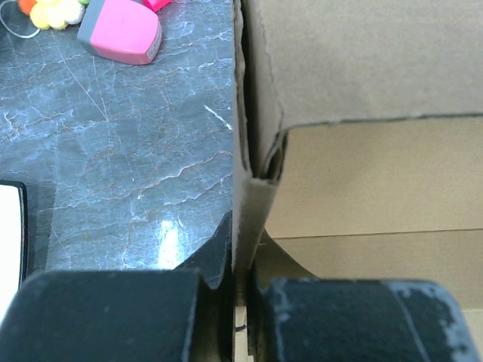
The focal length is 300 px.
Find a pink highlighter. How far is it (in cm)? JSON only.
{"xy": [119, 30], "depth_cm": 21.6}
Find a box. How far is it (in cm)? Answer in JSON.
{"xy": [378, 199], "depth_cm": 17.9}
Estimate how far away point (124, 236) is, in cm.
21.8
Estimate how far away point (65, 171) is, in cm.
22.1
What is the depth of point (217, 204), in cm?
22.5
